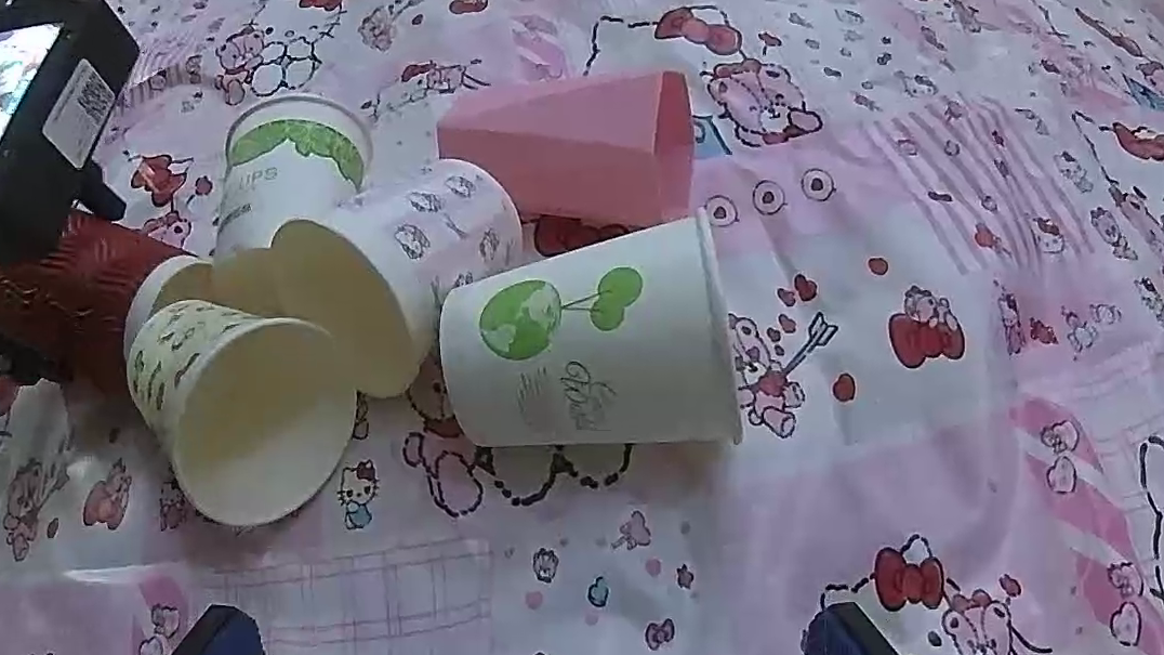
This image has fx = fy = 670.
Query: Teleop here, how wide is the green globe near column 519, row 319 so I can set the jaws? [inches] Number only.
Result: 1.0
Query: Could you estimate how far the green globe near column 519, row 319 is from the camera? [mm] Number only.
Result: 184
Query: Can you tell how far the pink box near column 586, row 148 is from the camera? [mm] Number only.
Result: 225
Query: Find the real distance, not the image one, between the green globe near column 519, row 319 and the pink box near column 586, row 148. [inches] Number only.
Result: 3.3
